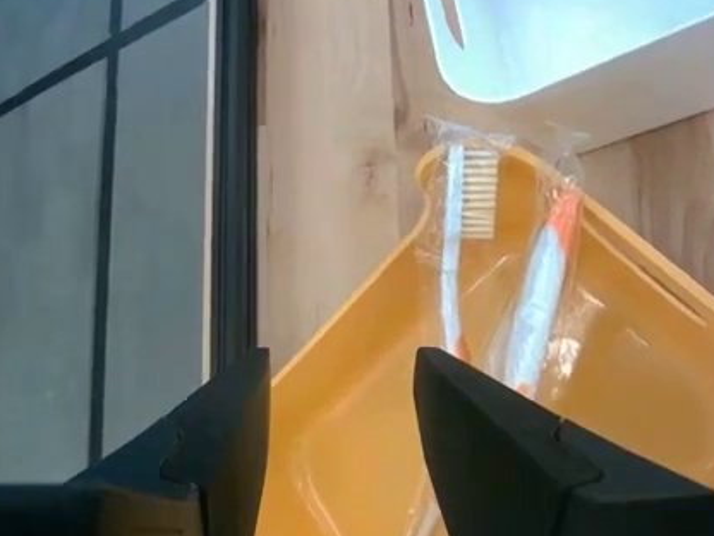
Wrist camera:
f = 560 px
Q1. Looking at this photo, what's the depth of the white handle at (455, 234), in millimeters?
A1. 188 millimeters

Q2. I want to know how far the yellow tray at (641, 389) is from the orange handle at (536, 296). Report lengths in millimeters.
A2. 83 millimeters

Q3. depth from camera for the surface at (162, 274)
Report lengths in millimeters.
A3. 1655 millimeters

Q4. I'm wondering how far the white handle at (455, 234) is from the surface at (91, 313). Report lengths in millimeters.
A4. 1892 millimeters

